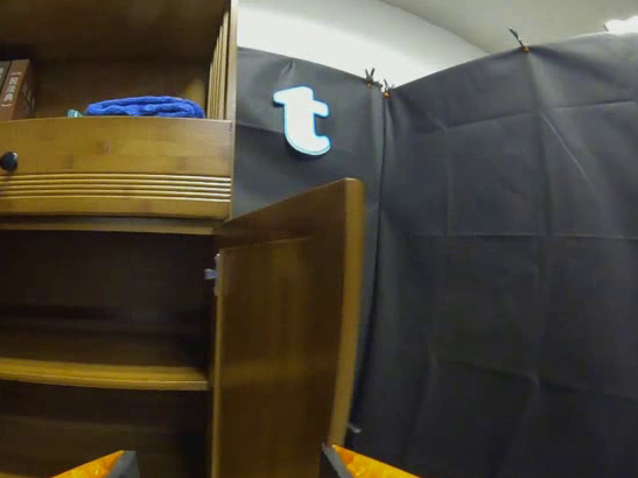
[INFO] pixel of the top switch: No top switch in this image
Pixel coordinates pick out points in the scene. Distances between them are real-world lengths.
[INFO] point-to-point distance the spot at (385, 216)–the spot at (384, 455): 90.8 centimetres
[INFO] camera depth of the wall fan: Not in this picture
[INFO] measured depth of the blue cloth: 49.9 centimetres
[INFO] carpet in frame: No
